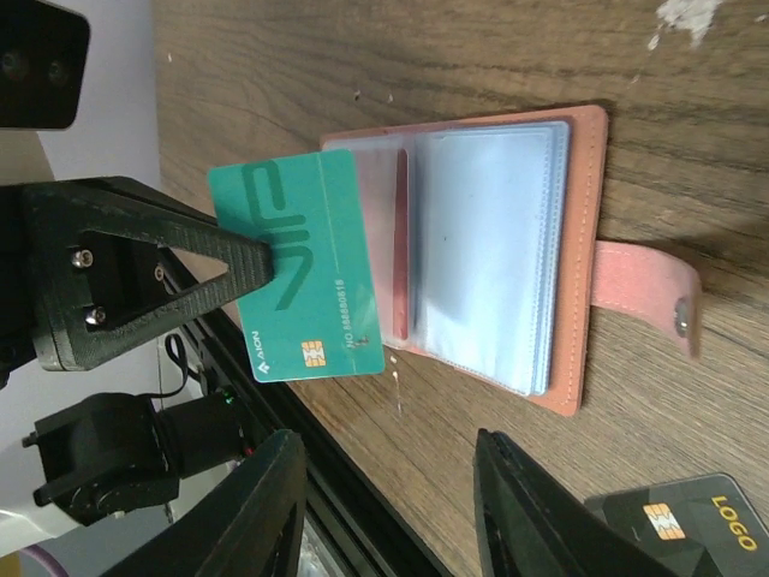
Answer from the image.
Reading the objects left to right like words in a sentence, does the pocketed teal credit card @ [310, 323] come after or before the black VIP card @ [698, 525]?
before
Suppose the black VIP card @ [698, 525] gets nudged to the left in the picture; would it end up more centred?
yes
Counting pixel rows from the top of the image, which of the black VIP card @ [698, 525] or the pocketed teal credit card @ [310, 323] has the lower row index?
the pocketed teal credit card
